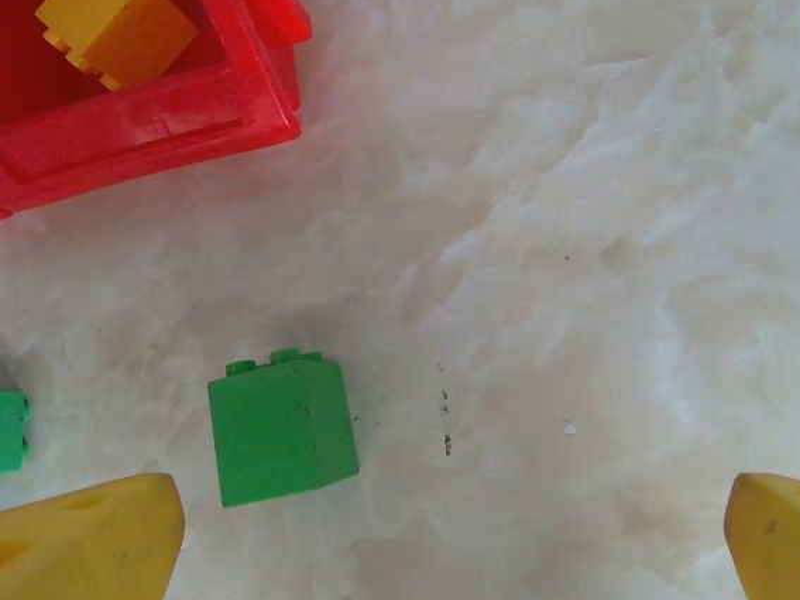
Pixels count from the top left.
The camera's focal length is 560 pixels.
<question>Would 'it's to the left of the yellow lego at (116,13)' be a correct hint for locating the green lego at (282,431) in this photo?
[a] yes
[b] no</question>
<answer>b</answer>
<question>As the wrist camera sees it, which direction, left or right, brings the gripper toward contact with the yellow lego at (116,13)?
[a] right
[b] left</question>
<answer>b</answer>
<question>Using the usual image convention with the origin at the top-left corner, which has a smaller row index: the green lego at (282,431) or the yellow lego at (116,13)?
[a] the green lego
[b] the yellow lego</question>
<answer>b</answer>
